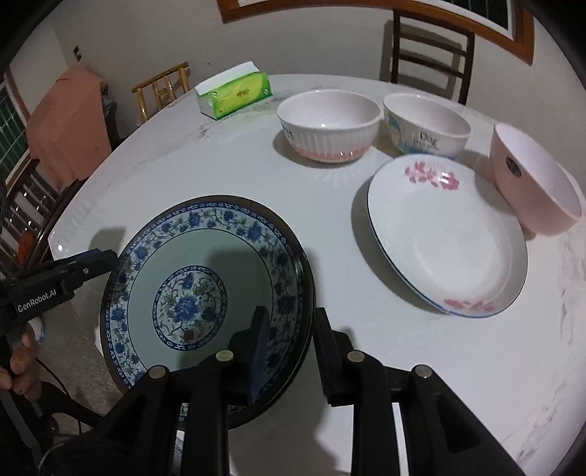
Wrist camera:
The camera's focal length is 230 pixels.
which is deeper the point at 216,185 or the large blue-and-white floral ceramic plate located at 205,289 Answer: point at 216,185
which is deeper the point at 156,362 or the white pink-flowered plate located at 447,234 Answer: white pink-flowered plate located at 447,234
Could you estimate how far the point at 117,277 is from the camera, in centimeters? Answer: 17
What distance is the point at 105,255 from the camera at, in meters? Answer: 0.15
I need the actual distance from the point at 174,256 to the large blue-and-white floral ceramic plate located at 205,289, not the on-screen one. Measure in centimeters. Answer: 5
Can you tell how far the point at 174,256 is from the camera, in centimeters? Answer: 19
